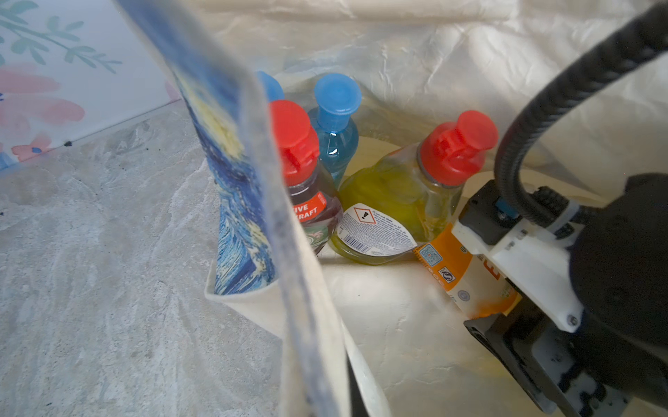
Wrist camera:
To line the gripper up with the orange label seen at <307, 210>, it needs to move 1.4 centimetres to the left.
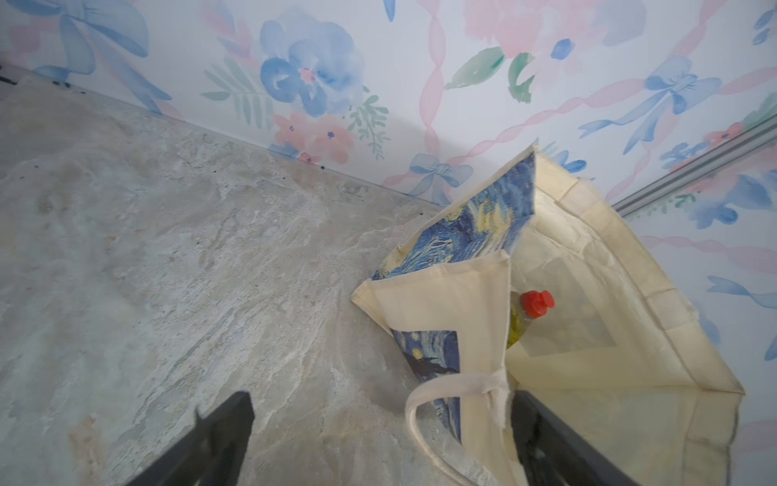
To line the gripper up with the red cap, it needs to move 18.4 centimetres to the right.
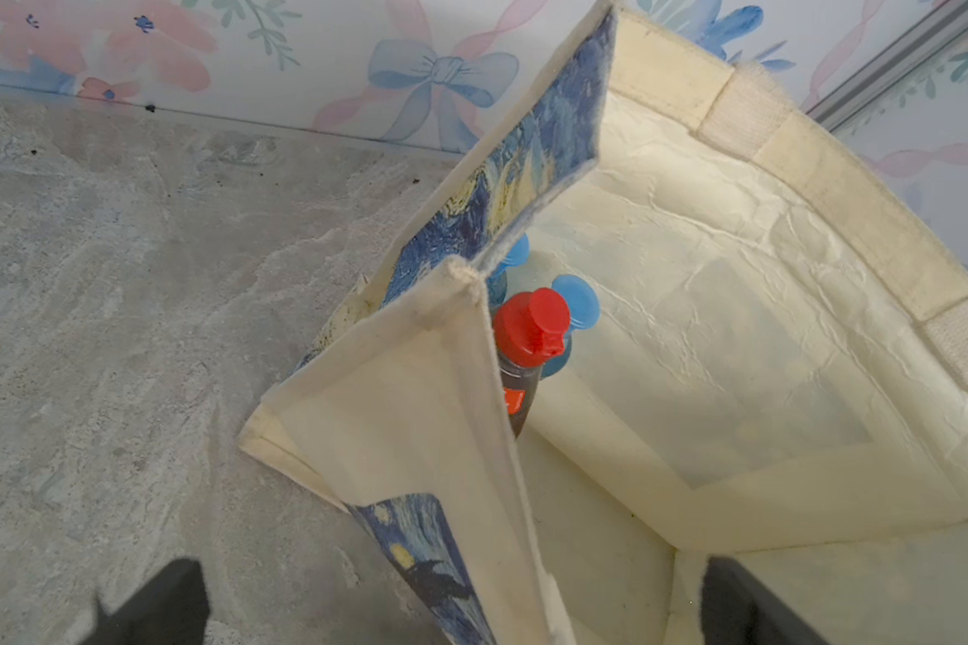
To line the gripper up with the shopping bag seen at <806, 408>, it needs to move 21.9 centimetres to the right.
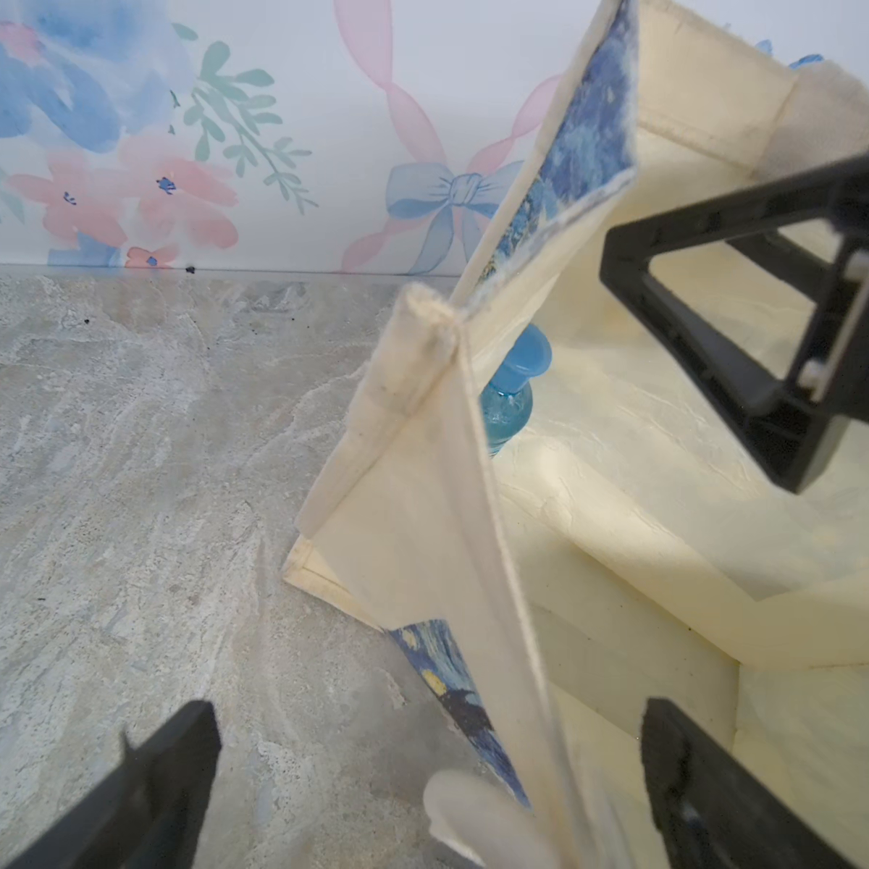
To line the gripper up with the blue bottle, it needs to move 3.9 centimetres to the right.
